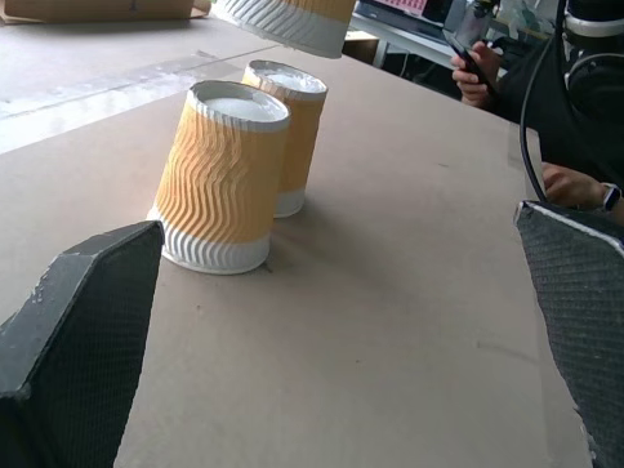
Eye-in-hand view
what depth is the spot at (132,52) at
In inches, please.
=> About 20.3 inches.
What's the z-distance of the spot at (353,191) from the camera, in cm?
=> About 40.8 centimetres.
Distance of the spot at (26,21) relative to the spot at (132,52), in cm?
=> About 10.8 centimetres.
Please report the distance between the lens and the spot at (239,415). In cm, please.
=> About 20.4 centimetres.
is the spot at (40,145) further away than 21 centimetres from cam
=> Yep.
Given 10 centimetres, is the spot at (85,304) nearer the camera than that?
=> Yep.
